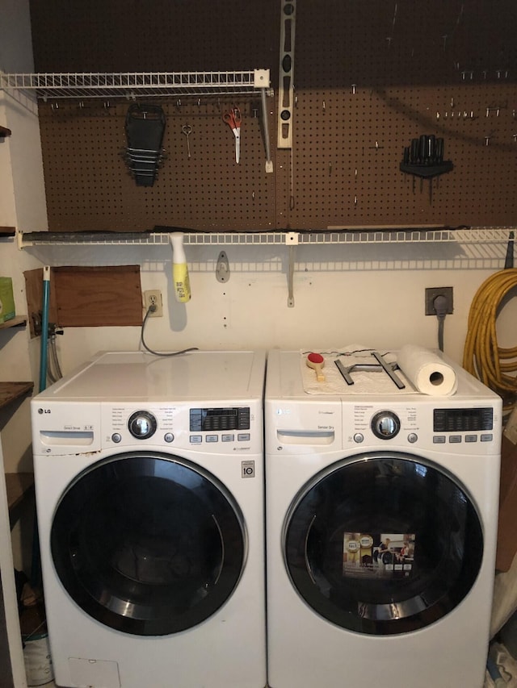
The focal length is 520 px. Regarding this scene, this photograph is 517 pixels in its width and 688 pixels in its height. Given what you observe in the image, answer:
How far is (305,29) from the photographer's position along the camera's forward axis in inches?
74.4

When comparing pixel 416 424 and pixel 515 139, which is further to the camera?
pixel 515 139

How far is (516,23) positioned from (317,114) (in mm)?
762

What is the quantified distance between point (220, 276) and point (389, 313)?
700mm

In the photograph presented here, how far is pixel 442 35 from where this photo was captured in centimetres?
188

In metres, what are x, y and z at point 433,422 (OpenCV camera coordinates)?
(0.49, 0.22, 1.47)

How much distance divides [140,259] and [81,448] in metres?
0.87

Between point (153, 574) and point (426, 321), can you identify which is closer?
point (153, 574)

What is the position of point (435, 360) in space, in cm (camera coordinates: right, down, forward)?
(53, 5, 155)

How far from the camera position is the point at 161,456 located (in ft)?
4.90

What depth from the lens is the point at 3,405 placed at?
1705mm

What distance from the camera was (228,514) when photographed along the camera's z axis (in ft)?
4.97

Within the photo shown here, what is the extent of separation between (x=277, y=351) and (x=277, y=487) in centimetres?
66

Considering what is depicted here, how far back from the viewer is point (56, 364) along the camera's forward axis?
2.15m

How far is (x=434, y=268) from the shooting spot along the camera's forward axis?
80.7 inches

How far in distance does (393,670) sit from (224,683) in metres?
0.52

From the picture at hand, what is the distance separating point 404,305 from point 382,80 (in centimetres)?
85

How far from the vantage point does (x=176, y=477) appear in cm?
150

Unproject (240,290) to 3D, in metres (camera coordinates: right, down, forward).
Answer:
(-0.07, -0.22, 2.10)

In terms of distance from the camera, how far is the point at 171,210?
204 cm
